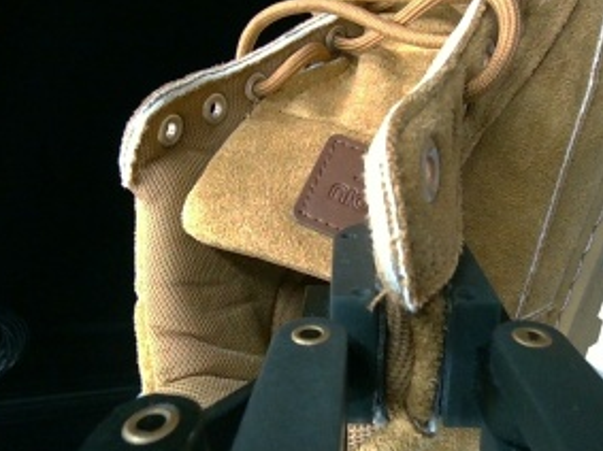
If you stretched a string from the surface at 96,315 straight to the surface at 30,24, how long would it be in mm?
705 mm

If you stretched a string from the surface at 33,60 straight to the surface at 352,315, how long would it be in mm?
985 mm

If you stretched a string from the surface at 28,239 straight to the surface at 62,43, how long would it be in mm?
426 mm

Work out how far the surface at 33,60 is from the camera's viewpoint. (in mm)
882 mm

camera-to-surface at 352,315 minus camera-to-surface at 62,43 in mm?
-808 mm

